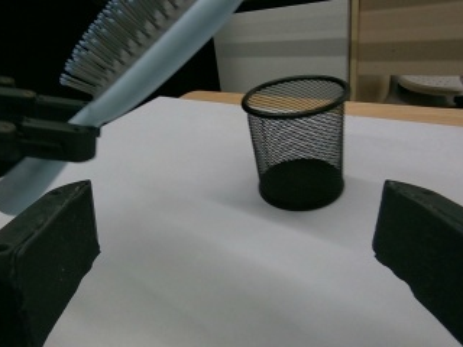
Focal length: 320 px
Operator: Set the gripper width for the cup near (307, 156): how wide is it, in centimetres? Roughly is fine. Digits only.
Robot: 7
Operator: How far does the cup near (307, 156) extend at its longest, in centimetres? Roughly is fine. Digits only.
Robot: 13
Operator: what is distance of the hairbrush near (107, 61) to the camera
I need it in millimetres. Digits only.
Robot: 180
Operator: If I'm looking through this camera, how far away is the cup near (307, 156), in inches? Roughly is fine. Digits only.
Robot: 10
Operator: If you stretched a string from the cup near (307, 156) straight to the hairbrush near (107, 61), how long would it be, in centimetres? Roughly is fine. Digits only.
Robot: 17
